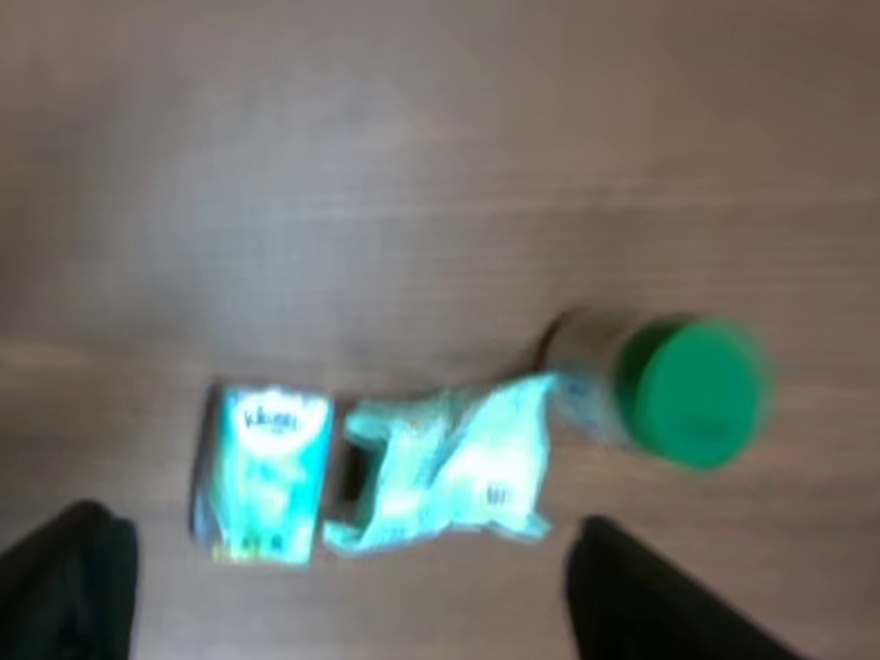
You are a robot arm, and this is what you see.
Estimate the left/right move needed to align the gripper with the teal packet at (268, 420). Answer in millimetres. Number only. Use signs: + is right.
-35
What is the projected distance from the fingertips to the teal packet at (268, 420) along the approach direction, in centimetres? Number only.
19.0
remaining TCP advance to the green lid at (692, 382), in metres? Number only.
0.190
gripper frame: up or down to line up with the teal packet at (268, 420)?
down
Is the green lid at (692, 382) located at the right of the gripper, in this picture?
Yes.
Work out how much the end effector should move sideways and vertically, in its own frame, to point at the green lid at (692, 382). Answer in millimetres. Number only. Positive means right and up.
147, -101
